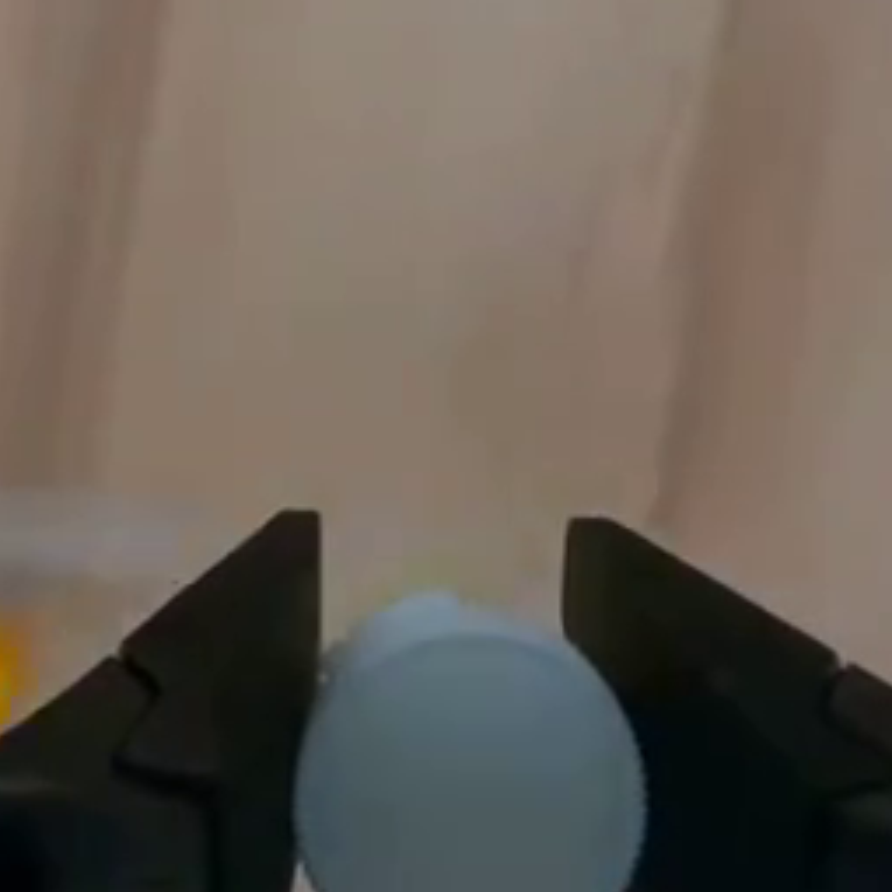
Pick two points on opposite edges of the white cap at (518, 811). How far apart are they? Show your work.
Actual size ≈ 2.4 cm
Opposite edges: (304, 741), (639, 852)
Size in the image = √((639 − 304)² + (852 − 741)²) = 353 px
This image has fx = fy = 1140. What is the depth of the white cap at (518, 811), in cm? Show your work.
Distance from the camera = focal length × actual size ÷ size in the image = 1140 × 2.4 ÷ 353 = 7.8 cm
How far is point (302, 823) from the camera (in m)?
0.077
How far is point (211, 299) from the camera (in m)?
0.230
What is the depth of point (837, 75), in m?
0.215
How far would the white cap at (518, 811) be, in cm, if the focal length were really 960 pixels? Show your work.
Distance from the camera = focal length × actual size ÷ size in the image = 960 × 2.4 ÷ 353 = 6.5 cm
